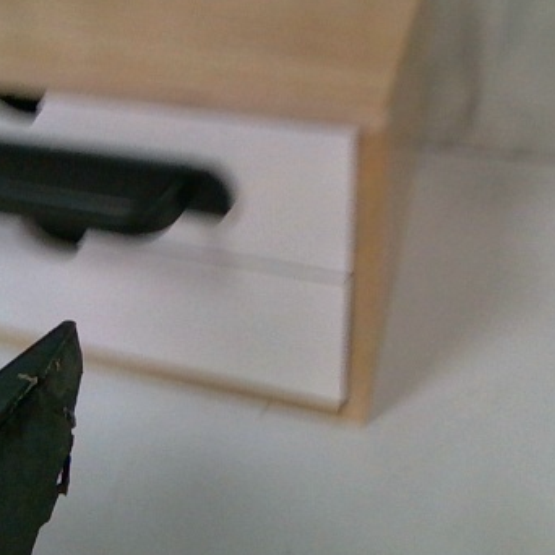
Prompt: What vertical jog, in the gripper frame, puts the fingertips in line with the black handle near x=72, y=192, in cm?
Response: Down: 7.0cm

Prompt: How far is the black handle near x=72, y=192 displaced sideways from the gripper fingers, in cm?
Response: Left: 9.8cm

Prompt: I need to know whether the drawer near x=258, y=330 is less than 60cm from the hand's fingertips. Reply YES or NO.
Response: YES

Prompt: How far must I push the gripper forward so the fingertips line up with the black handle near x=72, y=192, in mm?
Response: 166mm

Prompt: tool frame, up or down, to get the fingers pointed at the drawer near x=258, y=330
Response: Down

